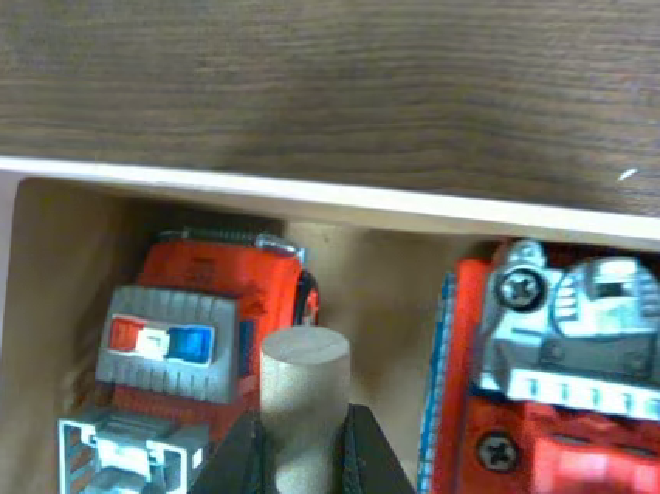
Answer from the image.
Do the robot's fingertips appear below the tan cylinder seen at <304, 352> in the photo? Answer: yes
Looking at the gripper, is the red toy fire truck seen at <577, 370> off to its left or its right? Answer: right
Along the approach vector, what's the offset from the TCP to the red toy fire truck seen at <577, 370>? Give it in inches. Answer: 1.2 inches
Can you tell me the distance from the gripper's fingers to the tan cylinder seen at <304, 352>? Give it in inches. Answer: 0.8 inches
